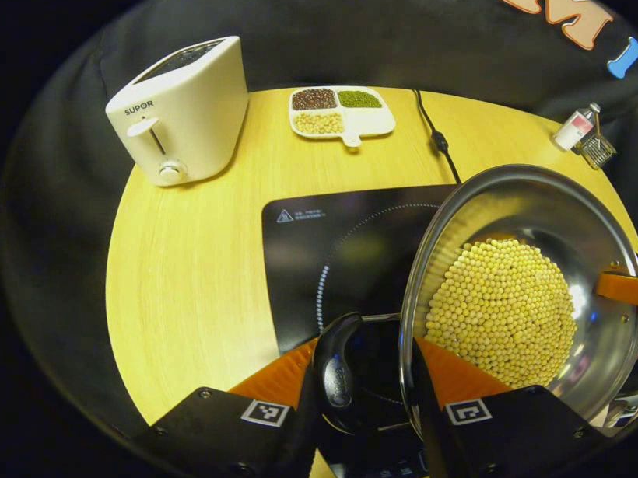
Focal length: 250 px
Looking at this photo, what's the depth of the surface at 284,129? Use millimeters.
321 mm

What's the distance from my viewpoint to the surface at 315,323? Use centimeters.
17.2 cm

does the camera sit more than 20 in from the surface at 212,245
no

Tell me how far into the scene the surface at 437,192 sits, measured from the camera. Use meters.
0.219 m

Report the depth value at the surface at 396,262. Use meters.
0.190 m

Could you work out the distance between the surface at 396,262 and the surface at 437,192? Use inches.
3.8 in

